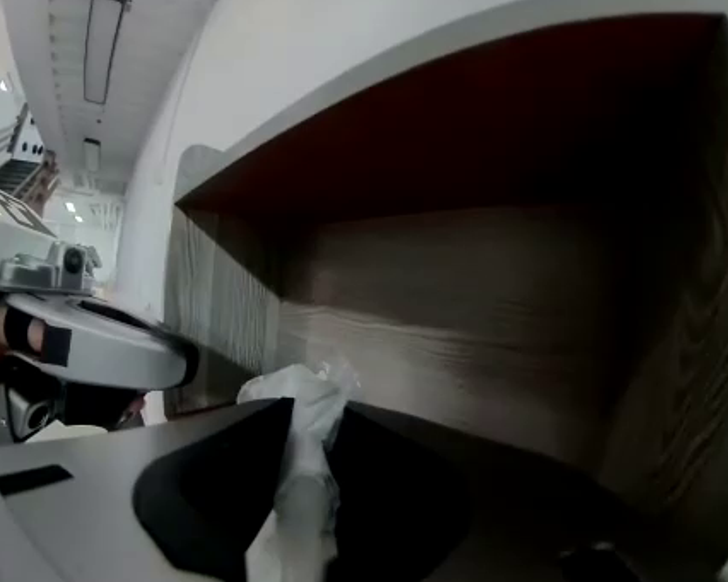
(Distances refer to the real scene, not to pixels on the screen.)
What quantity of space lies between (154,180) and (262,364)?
4.493ft

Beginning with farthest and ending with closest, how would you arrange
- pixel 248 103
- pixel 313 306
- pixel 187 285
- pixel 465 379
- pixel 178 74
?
pixel 178 74, pixel 248 103, pixel 313 306, pixel 187 285, pixel 465 379

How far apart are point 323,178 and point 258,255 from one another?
15.4 cm

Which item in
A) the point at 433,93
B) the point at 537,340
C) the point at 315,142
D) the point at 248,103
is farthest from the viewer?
the point at 248,103

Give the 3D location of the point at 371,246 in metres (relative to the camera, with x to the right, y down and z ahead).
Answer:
(0.007, -0.039, 0.224)

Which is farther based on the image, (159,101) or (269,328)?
(159,101)

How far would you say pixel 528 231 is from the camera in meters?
0.154

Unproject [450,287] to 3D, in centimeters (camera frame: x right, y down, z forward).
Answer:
(6.2, -0.2, 18.3)

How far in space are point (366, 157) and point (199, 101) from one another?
0.938 m

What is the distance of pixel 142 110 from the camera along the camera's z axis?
1680mm

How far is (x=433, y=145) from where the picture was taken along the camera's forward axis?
0.099 m

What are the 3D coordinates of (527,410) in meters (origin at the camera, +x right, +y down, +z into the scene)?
(0.106, 0.076, 0.150)

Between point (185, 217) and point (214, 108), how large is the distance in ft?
1.876

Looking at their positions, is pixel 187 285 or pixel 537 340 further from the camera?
pixel 187 285

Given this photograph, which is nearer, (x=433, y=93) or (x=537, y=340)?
(x=433, y=93)

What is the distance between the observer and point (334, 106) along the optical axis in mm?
74

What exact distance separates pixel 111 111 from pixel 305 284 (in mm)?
3431

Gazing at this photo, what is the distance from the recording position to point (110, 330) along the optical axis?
0.282 ft

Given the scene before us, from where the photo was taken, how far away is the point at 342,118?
81mm

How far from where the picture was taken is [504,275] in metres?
0.163

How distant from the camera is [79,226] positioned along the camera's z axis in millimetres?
2592

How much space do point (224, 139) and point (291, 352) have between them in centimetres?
47.9

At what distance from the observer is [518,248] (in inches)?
6.20
